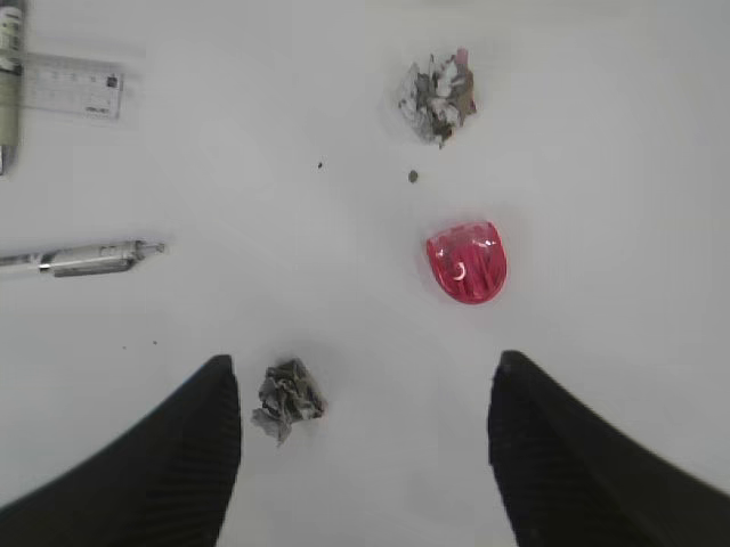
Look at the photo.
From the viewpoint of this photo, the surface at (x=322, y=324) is 11.9 in away.
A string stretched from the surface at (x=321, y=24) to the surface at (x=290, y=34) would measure 0.7 in.
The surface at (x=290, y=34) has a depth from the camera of 11.8 in.
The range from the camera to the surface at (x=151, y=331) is 12.0 in.
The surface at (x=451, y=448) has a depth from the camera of 11.9 in.
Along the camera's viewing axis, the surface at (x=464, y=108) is 11.0 in out.
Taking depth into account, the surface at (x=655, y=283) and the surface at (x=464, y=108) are 5.3 in apart.
